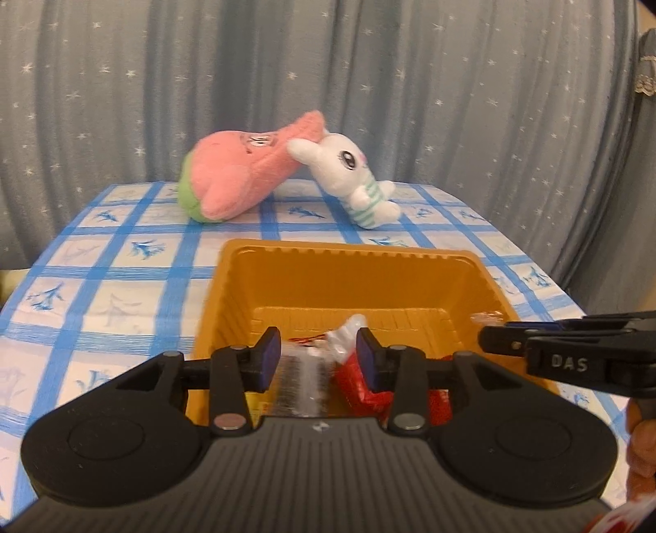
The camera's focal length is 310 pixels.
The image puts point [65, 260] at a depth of 0.319 m.
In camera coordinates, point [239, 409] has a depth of 0.065 m.
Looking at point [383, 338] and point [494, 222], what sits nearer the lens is point [383, 338].
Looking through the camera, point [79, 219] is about 0.412 m away.
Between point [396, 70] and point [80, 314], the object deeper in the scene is point [396, 70].
